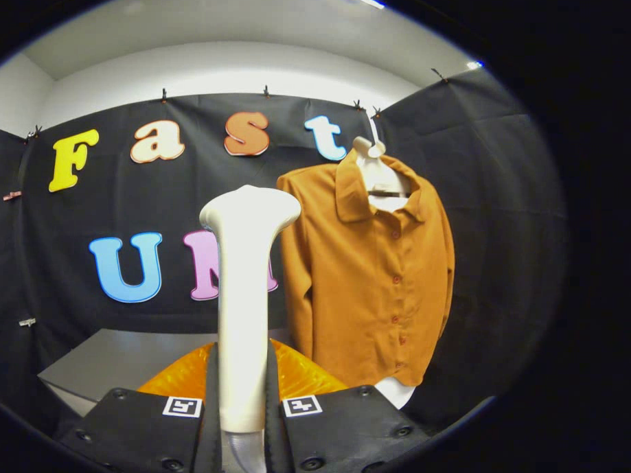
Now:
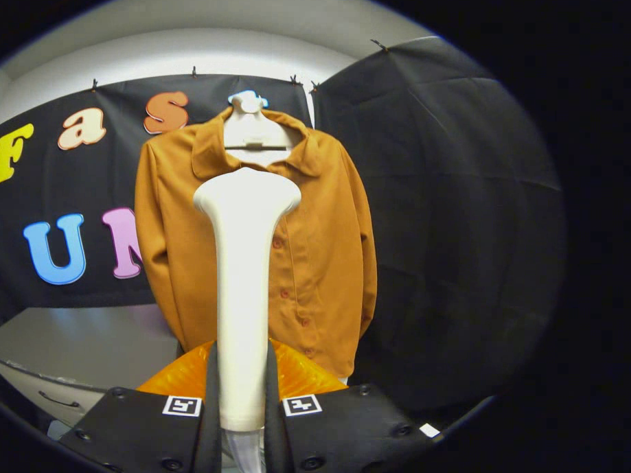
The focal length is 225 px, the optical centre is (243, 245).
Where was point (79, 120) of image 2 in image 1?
[153, 132]
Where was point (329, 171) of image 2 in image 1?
[430, 216]
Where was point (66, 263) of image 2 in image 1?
[138, 281]
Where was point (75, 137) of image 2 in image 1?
[150, 150]
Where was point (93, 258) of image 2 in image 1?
[169, 278]
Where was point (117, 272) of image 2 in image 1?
[194, 294]
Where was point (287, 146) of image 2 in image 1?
[400, 192]
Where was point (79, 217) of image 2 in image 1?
[158, 237]
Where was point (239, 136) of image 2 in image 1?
[371, 182]
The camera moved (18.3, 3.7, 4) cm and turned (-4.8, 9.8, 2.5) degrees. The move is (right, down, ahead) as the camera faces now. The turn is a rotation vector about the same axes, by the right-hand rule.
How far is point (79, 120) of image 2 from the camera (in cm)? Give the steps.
In image 1: (153, 132)
Lens distortion: too large to triangulate
Depth by eye ≈ 64.3 cm
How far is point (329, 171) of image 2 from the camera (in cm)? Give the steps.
In image 1: (430, 216)
Lens distortion: too large to triangulate
Depth by eye ≈ 39.1 cm
